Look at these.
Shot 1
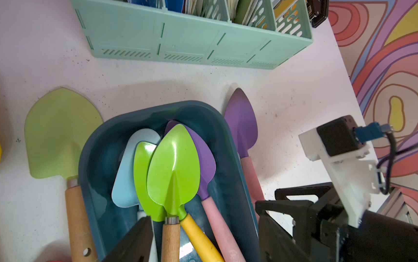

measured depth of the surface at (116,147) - 20.1 centimeters.
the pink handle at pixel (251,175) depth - 27.7 centimeters.
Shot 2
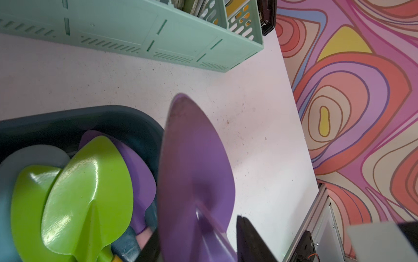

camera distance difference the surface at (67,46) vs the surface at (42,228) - 4.6 centimeters.
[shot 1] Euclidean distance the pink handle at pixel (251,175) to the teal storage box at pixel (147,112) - 19.3 centimeters.
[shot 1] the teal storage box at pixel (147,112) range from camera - 17.5 centimeters.
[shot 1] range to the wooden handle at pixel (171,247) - 19.1 centimeters.
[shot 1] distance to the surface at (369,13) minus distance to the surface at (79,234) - 29.5 centimeters.
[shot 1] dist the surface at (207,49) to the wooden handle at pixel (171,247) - 25.4 centimeters.
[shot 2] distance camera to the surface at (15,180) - 11.9 centimeters.
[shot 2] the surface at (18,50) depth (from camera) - 14.8 centimeters.
